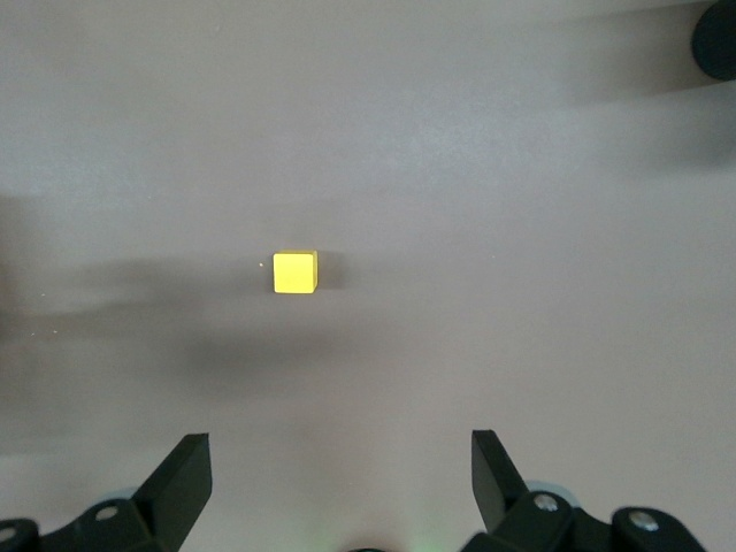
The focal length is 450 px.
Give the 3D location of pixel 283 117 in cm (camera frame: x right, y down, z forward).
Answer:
(-11.1, -20.3, 56.2)

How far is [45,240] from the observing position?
601mm

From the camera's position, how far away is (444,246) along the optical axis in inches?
23.08

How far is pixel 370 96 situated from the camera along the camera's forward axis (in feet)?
1.817

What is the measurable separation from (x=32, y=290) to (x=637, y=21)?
86.0cm

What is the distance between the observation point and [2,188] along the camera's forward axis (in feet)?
1.934

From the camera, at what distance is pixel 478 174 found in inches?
22.34

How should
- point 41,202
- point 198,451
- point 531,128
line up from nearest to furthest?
point 198,451
point 531,128
point 41,202

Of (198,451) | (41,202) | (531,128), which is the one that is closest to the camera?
(198,451)

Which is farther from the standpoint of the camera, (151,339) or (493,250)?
(151,339)

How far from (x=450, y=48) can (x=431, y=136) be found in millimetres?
105

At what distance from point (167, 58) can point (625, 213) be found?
61.4 cm

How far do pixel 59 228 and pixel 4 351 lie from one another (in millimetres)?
205

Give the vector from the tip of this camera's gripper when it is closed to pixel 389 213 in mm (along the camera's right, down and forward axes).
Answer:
(35, -144, 417)

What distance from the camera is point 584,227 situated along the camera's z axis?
575 mm

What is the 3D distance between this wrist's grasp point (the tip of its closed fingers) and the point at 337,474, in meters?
0.543

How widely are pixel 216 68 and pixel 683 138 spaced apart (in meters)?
0.591

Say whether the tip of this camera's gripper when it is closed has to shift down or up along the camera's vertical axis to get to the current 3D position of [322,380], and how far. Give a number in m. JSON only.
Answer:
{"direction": "down", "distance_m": 0.084}

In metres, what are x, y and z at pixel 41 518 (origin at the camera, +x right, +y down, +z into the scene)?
(-0.510, 0.373, 0.685)

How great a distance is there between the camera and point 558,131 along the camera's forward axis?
1.819 feet

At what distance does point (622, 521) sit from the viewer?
100 mm

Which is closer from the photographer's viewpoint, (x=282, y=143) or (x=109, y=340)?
(x=282, y=143)

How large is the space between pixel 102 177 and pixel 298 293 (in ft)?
0.983

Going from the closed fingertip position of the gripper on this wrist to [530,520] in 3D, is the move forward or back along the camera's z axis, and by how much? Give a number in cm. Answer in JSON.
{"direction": "back", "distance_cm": 6.3}

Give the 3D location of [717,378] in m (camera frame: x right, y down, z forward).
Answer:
(0.477, 0.140, 0.608)

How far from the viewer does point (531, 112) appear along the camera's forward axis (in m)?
0.551
